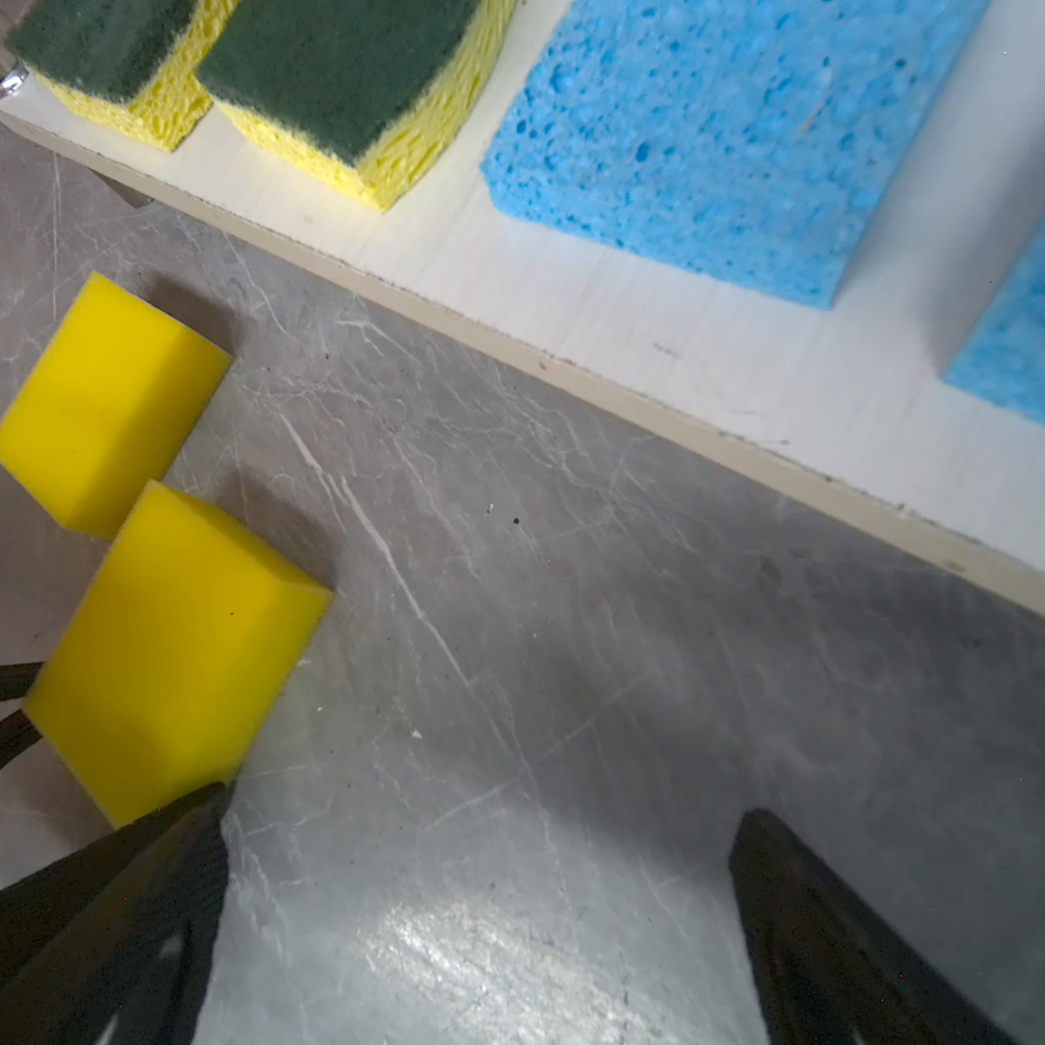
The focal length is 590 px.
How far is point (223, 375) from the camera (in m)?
0.247
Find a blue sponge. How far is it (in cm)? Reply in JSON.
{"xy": [706, 136], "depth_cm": 10.8}
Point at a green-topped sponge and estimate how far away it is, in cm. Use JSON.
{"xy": [114, 52], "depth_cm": 16.9}
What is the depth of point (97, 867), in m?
0.148
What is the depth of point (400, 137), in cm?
13.6
